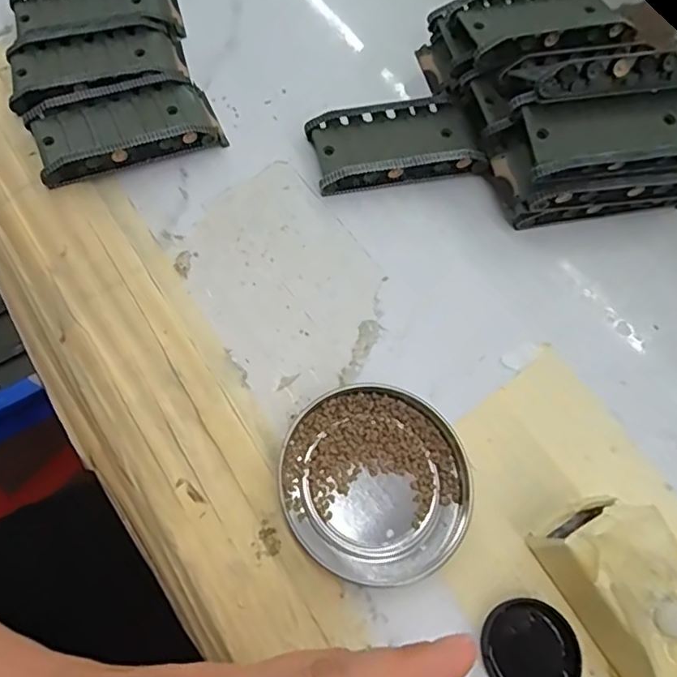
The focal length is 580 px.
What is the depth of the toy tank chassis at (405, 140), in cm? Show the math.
Opposite edges: (315, 154), (473, 129)
Physical size ≈ 8.7 cm
Apparent size = √((473 − 315)² + (154 − 129)²) = 160 px
Distance from the camera = focal length × physical size / apparent size = 580 × 8.7 / 160 = 31.5 cm
